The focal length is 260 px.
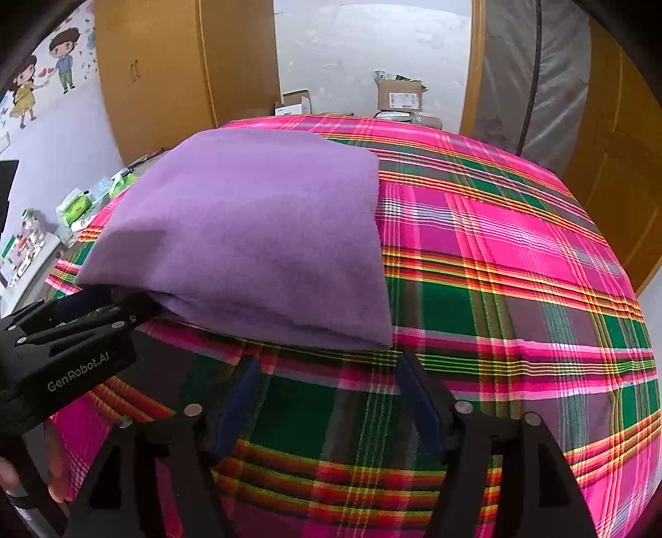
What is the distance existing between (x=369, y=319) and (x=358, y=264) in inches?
1.11

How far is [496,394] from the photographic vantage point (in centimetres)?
10.8

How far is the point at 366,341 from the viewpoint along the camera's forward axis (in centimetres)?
11.7

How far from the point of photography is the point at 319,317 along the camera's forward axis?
0.374 ft

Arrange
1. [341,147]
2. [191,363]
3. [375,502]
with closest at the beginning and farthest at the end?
[375,502]
[191,363]
[341,147]

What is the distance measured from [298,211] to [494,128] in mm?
1614

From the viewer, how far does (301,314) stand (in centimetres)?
11.4

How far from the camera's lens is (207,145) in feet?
0.652

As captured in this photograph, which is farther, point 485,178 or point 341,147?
point 485,178

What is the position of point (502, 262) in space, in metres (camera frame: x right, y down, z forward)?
(0.140, -0.022, 0.169)

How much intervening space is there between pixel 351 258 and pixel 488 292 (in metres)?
0.104

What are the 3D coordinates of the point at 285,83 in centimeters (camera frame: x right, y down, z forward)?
(-23.2, -111.2, 101.8)

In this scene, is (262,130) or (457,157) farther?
(457,157)

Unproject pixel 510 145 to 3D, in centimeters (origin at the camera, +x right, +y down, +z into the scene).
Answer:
(110.9, -88.4, 106.4)

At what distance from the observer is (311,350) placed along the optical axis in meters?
0.131

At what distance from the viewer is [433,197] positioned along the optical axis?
0.226m

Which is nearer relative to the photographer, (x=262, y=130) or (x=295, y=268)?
(x=295, y=268)

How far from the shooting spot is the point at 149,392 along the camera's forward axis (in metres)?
0.113

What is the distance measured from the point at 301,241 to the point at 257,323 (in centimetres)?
4.7

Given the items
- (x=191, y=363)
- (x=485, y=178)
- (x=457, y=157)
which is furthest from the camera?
(x=457, y=157)

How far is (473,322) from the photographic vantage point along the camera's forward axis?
0.138 meters

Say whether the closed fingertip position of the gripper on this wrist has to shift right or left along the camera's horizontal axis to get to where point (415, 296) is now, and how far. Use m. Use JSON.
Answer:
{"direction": "right", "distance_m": 0.053}

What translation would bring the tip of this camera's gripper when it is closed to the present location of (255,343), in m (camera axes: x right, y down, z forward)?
(-0.042, -0.007, 0.006)

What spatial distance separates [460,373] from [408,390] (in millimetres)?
43

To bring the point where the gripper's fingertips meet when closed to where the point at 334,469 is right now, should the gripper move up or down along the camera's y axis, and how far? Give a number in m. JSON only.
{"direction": "down", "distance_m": 0.043}

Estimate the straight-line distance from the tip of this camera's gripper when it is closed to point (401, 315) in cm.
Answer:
4.9

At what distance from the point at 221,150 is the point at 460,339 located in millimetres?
241
